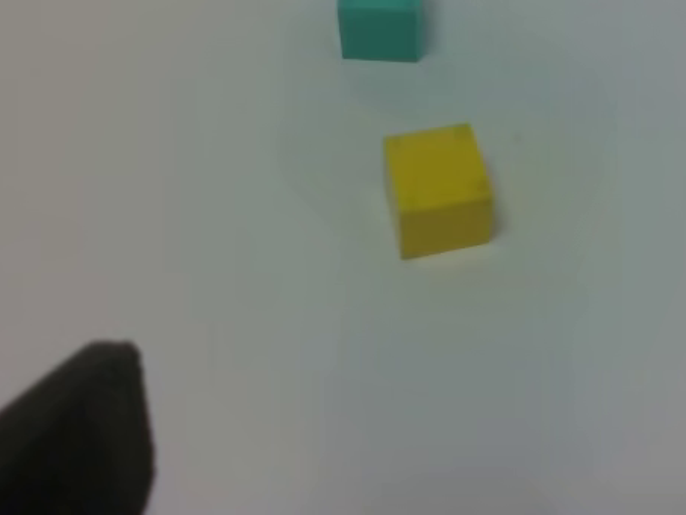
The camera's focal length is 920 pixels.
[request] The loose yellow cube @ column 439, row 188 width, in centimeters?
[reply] The estimated width of the loose yellow cube @ column 439, row 188 is 4.4 centimeters.
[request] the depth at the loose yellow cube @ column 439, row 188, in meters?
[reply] The distance between the lens and the loose yellow cube @ column 439, row 188 is 0.396 meters.
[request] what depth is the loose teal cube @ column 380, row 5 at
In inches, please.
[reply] The loose teal cube @ column 380, row 5 lies at roughly 18.5 inches from the camera.
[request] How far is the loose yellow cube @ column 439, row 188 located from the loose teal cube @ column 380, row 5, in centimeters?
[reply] The segment joining the loose yellow cube @ column 439, row 188 and the loose teal cube @ column 380, row 5 has a length of 12.0 centimeters.
